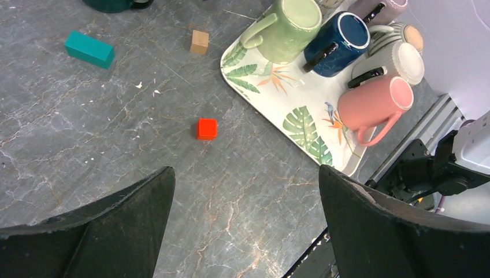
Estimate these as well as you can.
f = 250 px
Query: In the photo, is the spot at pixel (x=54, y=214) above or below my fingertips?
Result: The spot at pixel (x=54, y=214) appears below the fingertips in the photo.
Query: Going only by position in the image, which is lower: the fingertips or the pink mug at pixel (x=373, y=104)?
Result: In the image, the fingertips appear lower than the pink mug at pixel (x=373, y=104).
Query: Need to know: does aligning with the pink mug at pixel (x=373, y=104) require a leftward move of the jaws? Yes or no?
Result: no
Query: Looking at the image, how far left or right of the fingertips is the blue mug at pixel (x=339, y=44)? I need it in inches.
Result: Around 6.0 inches to the right.
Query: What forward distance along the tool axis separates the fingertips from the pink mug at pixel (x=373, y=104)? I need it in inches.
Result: About 9.0 inches, forward only.
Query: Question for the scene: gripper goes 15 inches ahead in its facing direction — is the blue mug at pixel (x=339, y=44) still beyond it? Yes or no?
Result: no
